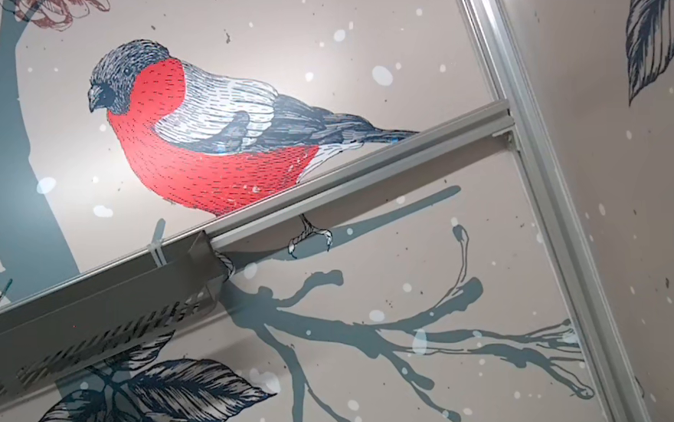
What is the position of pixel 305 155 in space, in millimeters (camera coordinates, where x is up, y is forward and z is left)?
(62, 675, 38)

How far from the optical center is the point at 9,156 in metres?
0.68

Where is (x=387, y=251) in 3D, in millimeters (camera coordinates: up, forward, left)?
(-52, 662, -66)

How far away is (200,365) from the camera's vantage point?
652 millimetres

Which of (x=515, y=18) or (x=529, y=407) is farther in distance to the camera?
(x=529, y=407)

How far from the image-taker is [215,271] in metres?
0.56

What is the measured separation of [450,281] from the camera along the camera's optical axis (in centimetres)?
65.7

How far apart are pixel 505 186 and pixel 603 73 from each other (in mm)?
218

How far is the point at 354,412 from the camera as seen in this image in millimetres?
643

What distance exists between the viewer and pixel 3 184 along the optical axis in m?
0.68

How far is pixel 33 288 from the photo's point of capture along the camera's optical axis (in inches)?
25.98

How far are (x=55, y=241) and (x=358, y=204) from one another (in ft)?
1.27

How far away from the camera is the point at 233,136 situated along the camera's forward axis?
679 millimetres

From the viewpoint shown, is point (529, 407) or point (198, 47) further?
point (198, 47)

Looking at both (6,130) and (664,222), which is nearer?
(664,222)

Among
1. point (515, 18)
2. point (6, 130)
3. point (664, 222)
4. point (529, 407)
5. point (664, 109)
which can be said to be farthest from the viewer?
point (6, 130)

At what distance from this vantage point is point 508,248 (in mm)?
658

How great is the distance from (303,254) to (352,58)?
240 mm

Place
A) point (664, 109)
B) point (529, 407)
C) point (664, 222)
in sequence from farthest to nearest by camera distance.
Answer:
1. point (529, 407)
2. point (664, 222)
3. point (664, 109)

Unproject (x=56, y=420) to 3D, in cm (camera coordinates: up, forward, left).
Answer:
(-25.2, 64.1, 35.8)

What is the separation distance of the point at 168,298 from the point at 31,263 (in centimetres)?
27.8

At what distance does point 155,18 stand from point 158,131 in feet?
0.44

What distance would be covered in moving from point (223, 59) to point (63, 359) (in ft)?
1.27
